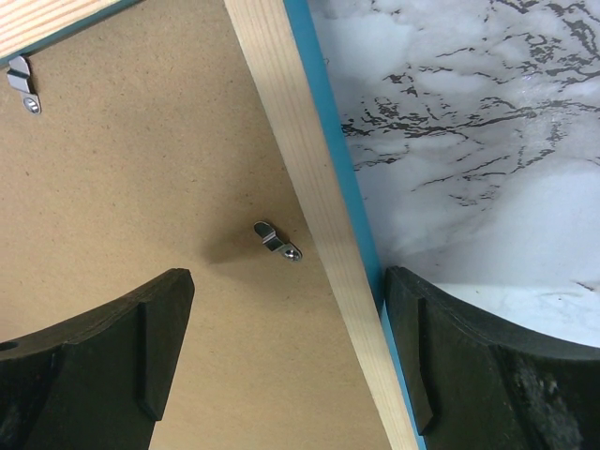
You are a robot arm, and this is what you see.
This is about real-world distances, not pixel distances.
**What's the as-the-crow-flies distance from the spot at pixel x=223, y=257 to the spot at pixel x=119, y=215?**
about 0.051 metres

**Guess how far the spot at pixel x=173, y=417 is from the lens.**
about 0.258 metres

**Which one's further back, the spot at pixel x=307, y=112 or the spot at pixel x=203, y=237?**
the spot at pixel x=203, y=237

